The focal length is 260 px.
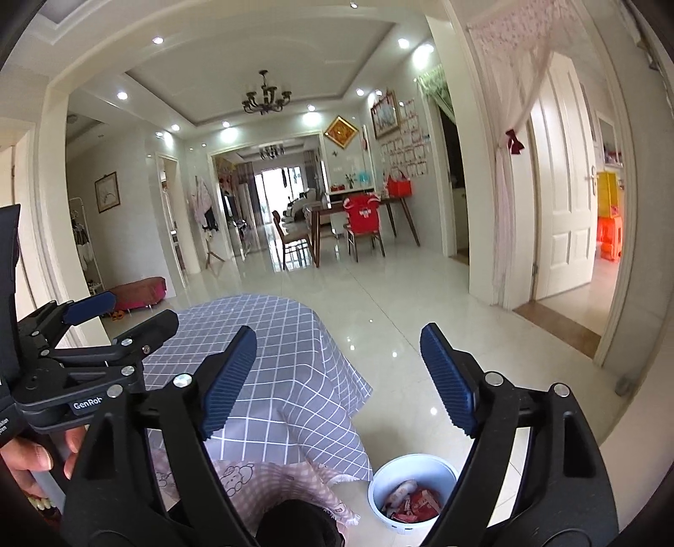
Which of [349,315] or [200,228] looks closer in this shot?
[349,315]

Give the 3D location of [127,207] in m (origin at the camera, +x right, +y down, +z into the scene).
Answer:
(-2.868, -0.693, 2.581)

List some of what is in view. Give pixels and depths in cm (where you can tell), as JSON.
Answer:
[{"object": "trash", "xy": [411, 503]}, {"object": "small round bin", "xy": [381, 476], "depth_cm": 54.1}]

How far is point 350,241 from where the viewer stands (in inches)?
150.76

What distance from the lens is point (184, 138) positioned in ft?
12.502

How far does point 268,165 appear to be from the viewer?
498.9 centimetres

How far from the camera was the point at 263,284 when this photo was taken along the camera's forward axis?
304.2cm

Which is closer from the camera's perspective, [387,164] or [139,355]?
[139,355]

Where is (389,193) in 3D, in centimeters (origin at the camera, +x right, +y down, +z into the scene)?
(69.4, -91.8, 351.6)

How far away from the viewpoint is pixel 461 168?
2573 millimetres

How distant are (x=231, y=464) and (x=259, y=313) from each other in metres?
0.409

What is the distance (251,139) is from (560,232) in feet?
15.730

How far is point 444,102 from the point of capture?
82.39 inches

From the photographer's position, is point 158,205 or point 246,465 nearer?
point 246,465

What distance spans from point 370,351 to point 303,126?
4302 mm

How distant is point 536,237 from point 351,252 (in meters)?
2.620

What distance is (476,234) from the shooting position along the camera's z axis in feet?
5.613

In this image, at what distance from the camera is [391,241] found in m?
4.101
